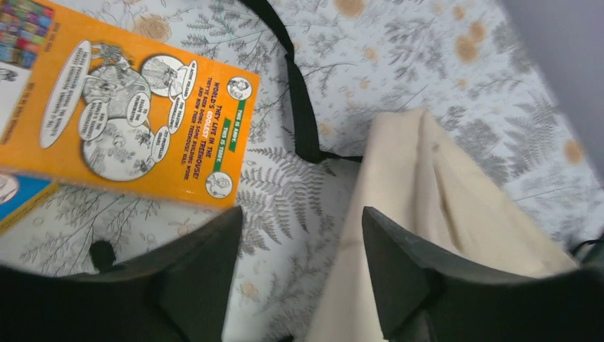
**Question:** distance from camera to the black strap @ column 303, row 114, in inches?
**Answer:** approximately 12.8 in

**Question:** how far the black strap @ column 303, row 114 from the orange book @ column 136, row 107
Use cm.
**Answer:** approximately 15.6 cm

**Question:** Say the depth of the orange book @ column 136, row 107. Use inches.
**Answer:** approximately 9.7 in

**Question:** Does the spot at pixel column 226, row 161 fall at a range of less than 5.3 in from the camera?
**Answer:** no

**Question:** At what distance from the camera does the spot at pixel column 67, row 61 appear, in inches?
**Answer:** approximately 9.2 in

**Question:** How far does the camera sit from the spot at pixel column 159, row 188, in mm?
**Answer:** approximately 243 mm

